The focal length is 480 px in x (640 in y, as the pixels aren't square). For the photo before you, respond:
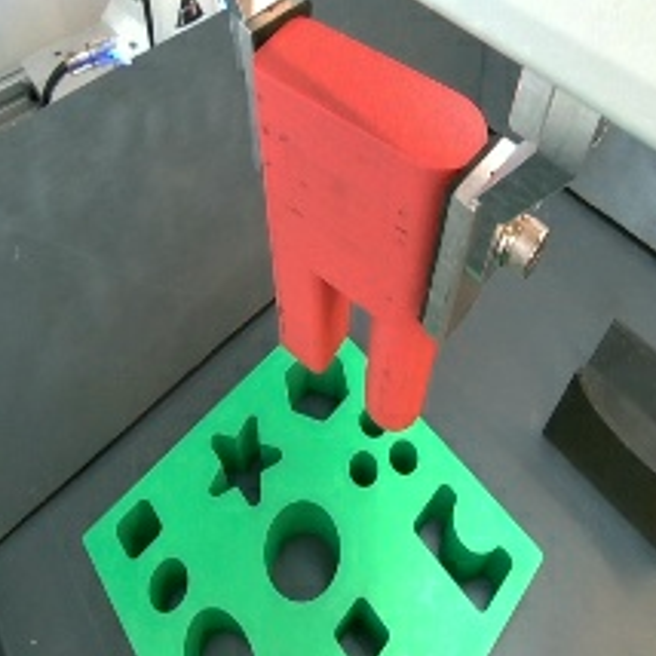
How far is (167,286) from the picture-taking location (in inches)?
17.25

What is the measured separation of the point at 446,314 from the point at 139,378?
14.05 inches

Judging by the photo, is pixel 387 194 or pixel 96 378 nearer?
pixel 387 194

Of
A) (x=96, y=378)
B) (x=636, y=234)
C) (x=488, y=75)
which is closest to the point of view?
(x=96, y=378)

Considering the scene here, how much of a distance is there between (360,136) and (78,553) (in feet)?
1.238

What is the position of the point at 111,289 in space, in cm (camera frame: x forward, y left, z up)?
(41.3, 18.7, 2.5)

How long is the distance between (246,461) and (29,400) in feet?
0.590

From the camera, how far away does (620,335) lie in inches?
17.34

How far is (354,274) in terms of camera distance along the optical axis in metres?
0.154

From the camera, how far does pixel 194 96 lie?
1.437 ft

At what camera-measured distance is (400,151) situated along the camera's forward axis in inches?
4.62

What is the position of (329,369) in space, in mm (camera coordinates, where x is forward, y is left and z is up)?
(421, -1, -27)

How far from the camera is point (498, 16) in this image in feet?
0.240

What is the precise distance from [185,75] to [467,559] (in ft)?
1.265

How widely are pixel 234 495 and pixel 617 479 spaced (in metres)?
0.304

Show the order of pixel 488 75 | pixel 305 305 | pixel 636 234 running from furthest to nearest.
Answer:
pixel 488 75 → pixel 636 234 → pixel 305 305

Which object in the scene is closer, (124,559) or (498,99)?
(124,559)

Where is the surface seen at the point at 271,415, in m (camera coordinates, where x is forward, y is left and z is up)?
(0.385, 0.045, -0.052)

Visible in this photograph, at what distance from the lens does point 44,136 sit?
0.382 m

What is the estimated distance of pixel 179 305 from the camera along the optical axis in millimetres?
446

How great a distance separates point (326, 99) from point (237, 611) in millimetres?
274

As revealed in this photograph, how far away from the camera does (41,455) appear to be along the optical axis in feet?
1.287

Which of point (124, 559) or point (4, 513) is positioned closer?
point (124, 559)
